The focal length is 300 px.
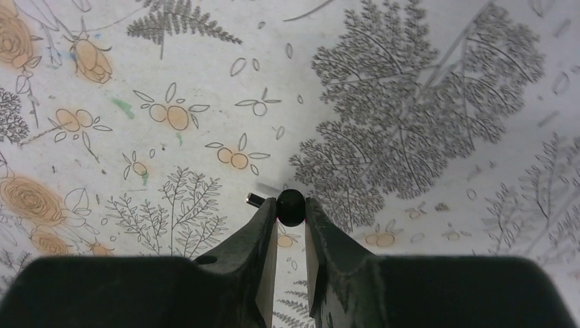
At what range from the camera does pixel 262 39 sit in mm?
121

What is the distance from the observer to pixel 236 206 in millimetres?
172

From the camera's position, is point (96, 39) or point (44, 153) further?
point (44, 153)

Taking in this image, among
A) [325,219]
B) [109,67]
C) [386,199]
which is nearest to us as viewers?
[325,219]

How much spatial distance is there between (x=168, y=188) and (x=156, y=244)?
52mm

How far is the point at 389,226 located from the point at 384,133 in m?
0.06

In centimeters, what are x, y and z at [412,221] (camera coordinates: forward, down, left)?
(16.4, 3.0, -6.6)

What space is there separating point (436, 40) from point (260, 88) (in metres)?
0.07

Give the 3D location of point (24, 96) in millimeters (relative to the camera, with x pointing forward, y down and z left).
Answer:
(147, -36, 135)

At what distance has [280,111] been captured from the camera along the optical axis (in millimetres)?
137

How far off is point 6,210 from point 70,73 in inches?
4.97

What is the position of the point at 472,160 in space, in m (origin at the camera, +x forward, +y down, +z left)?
(0.140, -0.003, -0.086)

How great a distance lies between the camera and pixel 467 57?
11.6 centimetres

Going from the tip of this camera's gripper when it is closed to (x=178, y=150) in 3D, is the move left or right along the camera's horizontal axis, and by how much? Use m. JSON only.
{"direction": "left", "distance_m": 0.059}

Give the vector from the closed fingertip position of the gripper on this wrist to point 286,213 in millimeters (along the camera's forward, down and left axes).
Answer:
(-4, 4, 2)

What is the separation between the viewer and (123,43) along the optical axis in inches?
5.03

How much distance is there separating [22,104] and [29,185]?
5.8 cm

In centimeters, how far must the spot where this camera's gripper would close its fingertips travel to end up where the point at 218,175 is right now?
4.3

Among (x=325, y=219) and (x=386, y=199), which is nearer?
(x=325, y=219)

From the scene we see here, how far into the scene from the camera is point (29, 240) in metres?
0.21

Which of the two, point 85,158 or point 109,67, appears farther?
point 85,158

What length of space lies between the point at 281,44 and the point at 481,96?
0.284 feet

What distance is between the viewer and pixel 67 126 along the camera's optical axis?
15.4cm

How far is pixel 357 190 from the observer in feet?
0.51

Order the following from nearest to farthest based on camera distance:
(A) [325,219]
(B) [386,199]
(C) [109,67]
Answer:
(A) [325,219] → (C) [109,67] → (B) [386,199]

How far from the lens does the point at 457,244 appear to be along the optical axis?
0.556 feet

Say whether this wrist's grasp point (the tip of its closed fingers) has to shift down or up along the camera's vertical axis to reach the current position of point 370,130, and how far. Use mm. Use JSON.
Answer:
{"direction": "up", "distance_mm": 35}
